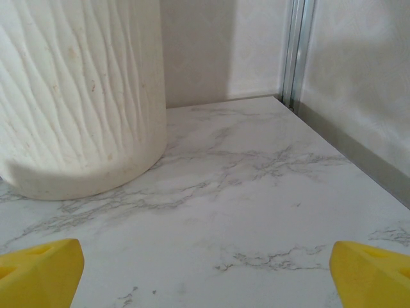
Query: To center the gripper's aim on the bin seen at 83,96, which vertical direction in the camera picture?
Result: up
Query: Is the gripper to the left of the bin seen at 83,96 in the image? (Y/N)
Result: N
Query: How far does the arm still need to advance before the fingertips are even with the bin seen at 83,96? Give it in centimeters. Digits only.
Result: 15.1
